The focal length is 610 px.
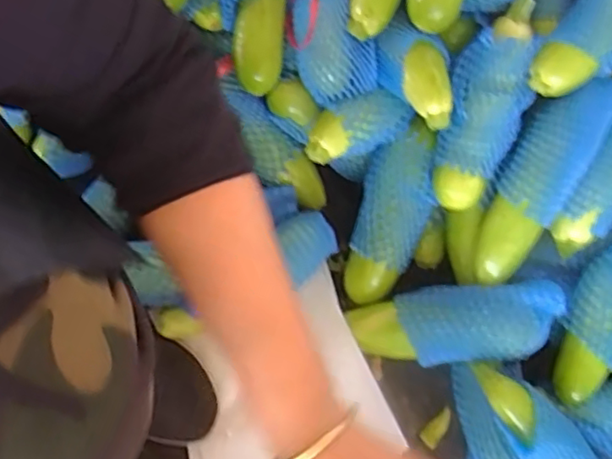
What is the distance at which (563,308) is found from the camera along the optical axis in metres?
0.630

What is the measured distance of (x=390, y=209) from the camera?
2.211 ft

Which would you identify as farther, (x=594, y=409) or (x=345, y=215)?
(x=345, y=215)

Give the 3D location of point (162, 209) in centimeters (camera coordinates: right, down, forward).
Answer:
(-8.5, -1.3, 36.0)

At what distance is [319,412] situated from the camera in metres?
0.340

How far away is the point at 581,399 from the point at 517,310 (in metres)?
0.121

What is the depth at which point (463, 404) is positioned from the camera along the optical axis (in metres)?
0.683

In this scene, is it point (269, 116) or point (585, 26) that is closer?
point (585, 26)

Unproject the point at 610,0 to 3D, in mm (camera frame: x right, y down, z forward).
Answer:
(306, -230, 582)

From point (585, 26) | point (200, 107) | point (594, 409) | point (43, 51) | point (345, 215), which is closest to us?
point (43, 51)

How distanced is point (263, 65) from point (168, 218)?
331 mm

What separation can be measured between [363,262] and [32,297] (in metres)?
0.496

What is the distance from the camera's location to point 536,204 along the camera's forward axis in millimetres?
624

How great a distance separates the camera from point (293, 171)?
2.366 ft

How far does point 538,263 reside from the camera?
71.2 cm

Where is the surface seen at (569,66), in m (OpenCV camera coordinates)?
(0.267, -0.166, 0.597)

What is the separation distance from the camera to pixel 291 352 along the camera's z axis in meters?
0.346

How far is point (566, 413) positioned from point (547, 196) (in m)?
0.227

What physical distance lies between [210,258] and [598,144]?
1.546ft

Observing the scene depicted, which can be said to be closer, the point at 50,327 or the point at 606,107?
the point at 50,327

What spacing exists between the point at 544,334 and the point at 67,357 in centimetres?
51.9

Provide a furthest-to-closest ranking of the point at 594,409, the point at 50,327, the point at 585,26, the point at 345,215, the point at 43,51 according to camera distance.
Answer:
the point at 345,215 > the point at 594,409 > the point at 585,26 > the point at 43,51 > the point at 50,327

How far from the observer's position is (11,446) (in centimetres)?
23.1
